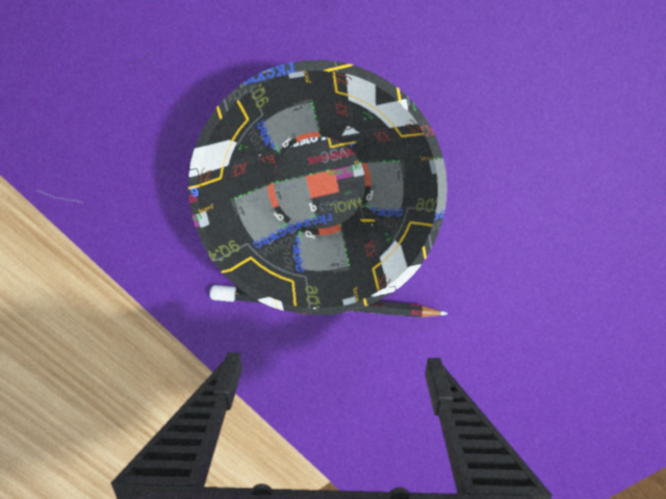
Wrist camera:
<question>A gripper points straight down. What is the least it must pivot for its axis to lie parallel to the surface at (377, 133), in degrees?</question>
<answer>about 36°</answer>
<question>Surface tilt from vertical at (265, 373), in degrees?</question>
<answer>about 90°</answer>
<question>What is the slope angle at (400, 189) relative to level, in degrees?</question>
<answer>about 54°</answer>
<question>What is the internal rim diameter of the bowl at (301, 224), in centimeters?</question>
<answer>about 9 cm</answer>
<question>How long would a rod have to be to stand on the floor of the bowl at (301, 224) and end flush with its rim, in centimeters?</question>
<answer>about 3 cm</answer>
